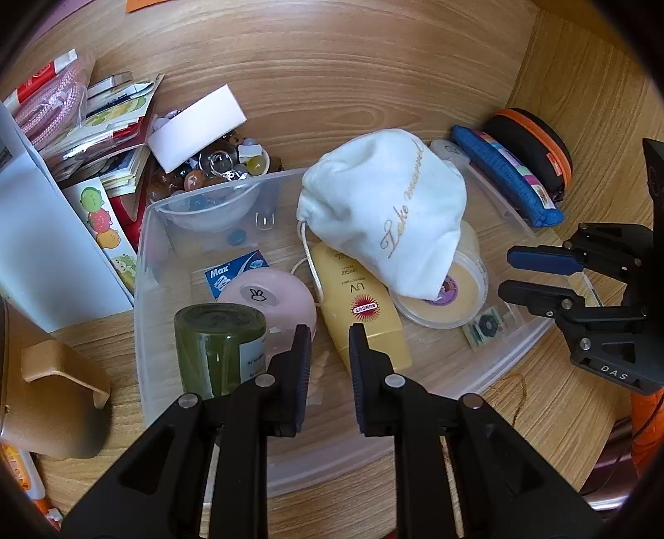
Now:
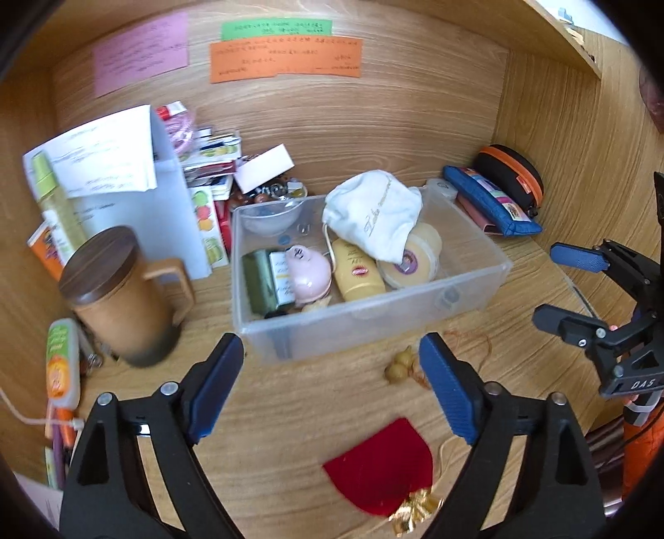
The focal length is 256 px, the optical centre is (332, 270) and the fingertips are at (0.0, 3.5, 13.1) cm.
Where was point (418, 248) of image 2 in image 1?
[459, 268]
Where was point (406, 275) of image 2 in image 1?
[437, 307]
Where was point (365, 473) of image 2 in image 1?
out of view
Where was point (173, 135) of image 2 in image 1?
[46, 103]
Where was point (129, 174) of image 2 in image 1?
out of view
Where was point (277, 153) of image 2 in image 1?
[218, 103]
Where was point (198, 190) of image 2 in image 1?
[86, 186]
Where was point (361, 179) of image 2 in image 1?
[371, 145]
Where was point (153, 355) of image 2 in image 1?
[89, 449]
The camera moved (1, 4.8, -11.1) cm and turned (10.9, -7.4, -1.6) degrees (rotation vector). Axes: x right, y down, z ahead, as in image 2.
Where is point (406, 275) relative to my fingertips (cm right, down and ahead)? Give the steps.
Same point in image 1: (437, 307)
Lens distortion: small
Without the rotation = (437, 307) rotated by (-10.9, 7.4, 1.6) degrees = (483, 367)
Parallax in y = 367 - 275 = 92 px
Pixels from centre = 367 - 270 = 97 px
Depth = (focal length * move down - pixels from centre * move ahead) / parallax = (256 * 4.8 - 97 * (-11.1)) / 92 = (1228.8 - (-1076.7)) / 92 = 2305.5 / 92 = 25.1 cm
Right of the camera: about 7.5 cm
Down from the camera: about 0.5 cm
Offset = (right, down, depth) - fingertips = (7.5, 0.5, 25.1) - (0.0, 3.5, 13.1) = (7.5, -3.0, 12.0) cm
Between the fingers? no
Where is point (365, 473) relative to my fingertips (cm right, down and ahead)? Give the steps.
Same point in image 1: out of view, so can't triangulate
Depth by eye: about 13.5 cm
Right of the camera: about 2.3 cm
Down from the camera: about 14.1 cm
Offset = (right, down, depth) - fingertips = (2.3, 14.1, 13.5) - (0.0, 3.5, 13.1) = (2.3, 10.6, 0.4) cm
Between the fingers? no
